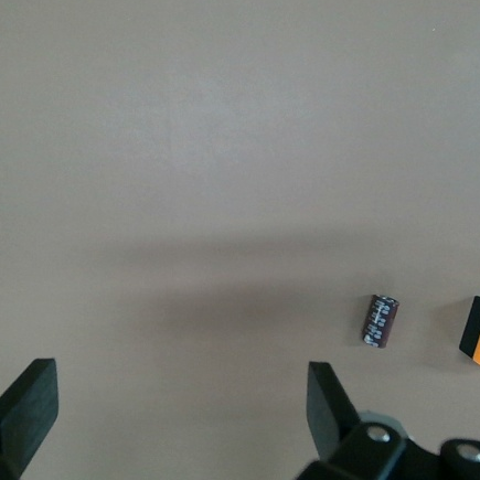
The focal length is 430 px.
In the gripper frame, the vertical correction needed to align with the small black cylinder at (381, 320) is 113 millimetres down.
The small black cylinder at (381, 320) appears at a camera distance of 534 millimetres.
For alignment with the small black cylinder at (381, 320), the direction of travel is right.
